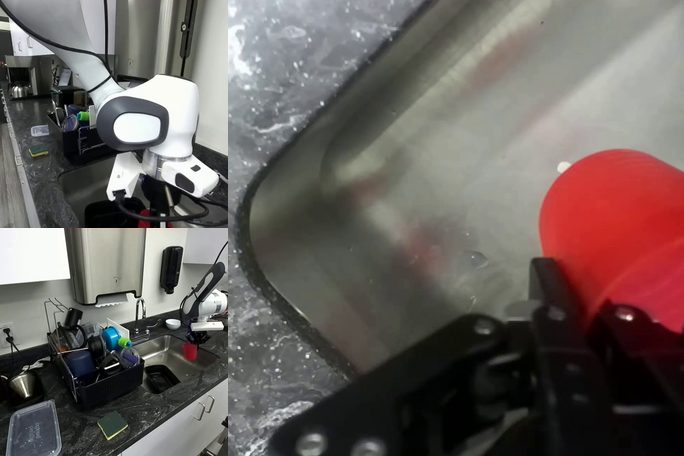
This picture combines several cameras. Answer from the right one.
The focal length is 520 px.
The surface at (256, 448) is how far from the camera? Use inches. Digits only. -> 10.5
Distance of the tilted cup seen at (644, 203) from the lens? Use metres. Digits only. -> 0.155
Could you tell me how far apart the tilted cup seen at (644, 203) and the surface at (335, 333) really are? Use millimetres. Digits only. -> 175
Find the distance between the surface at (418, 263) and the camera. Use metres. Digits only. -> 0.366
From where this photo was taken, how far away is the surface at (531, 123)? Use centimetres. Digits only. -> 33.5
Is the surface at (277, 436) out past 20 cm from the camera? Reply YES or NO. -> NO
